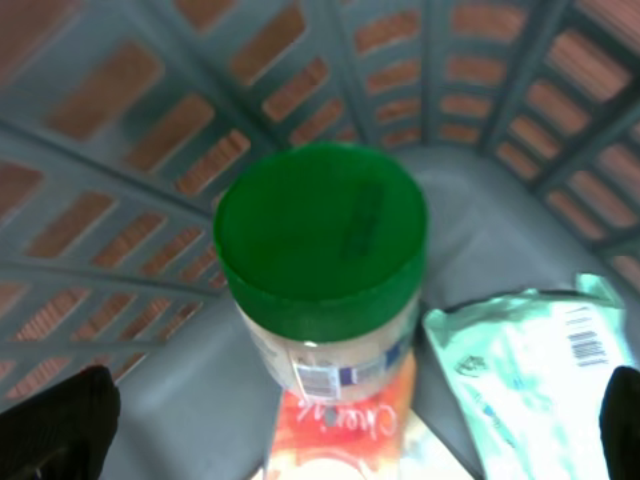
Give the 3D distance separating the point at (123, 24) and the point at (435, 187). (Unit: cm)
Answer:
15.6
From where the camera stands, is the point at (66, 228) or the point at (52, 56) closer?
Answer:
point at (52, 56)
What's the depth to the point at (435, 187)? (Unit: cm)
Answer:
21.1
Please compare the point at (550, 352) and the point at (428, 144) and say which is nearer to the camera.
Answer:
point at (550, 352)
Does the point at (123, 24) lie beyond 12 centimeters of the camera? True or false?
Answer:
False.
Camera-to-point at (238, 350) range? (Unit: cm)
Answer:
22.5
